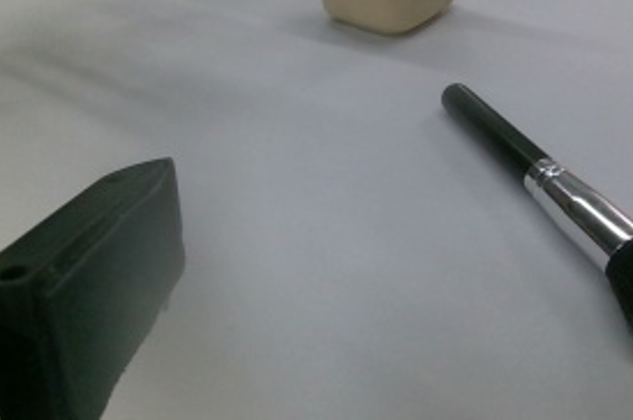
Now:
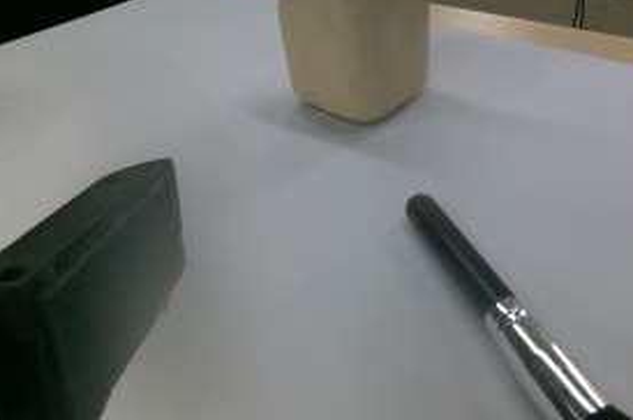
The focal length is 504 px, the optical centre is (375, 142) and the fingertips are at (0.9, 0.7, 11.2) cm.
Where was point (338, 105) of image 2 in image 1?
[370, 15]
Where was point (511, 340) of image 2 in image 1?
[550, 192]
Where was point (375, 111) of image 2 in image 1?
[405, 22]
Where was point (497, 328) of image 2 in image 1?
[536, 185]
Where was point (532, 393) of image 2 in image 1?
[571, 234]
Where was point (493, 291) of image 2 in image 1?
[530, 156]
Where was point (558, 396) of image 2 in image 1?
[596, 231]
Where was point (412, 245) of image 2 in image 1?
[447, 130]
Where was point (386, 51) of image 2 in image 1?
out of view
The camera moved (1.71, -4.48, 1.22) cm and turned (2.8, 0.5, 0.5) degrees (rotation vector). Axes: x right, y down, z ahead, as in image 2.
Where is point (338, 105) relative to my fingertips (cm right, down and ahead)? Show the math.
Match in image 1: (370, 15)
Lens distortion: small
Corrected for the turn = (370, 15) rotated by (-2.8, -0.5, -0.5) degrees = (365, 41)
Disparity in y = 41 - 105 = -64 px
Pixels from centre = 41 - 142 = -101 px
Depth = (focal length · move down - pixels from centre · move ahead) / disparity = (504 · (-4.48) - (-101) · 1.22) / (-64) = (-2257.92 - (-123.22)) / (-64) = -2134.7 / (-64) = 33.4 cm
Right of the camera = (x - centre x) · depth / focal length = (338 - 375) · 33.4 / 504 = -2.5 cm
Down from the camera = (y - centre y) · depth / focal length = (105 - 142) · 33.4 / 504 = -2.5 cm
From the fingertips = (right, down, depth) - fingertips = (-2.5, -2.5, 33.4) - (0.9, 0.7, 11.2) = (-3.4, -3.2, 22.2) cm
Is that point where the fingertips would close? no
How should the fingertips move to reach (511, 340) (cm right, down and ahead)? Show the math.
Match in image 1: (550, 192)
Lens distortion: small
Corrected for the turn = (550, 192) rotated by (-2.8, -0.5, -0.5) degrees = (547, 215)
Disparity in y = 215 - 340 = -125 px
Pixels from centre = 215 - 142 = 73 px
Depth = (focal length · move down - pixels from centre · move ahead) / disparity = (504 · (-4.48) - 73 · 1.22) / (-125) = (-2257.92 - 89.06) / (-125) = -2346.98 / (-125) = 18.8 cm
Right of the camera = (x - centre x) · depth / focal length = (511 - 375) · 18.8 / 504 = 5.1 cm
Down from the camera = (y - centre y) · depth / focal length = (340 - 142) · 18.8 / 504 = 7.4 cm
From the fingertips = (right, down, depth) - fingertips = (5.1, 7.4, 18.8) - (0.9, 0.7, 11.2) = (4.2, 6.7, 7.6) cm
Is that point where the fingertips would close? no
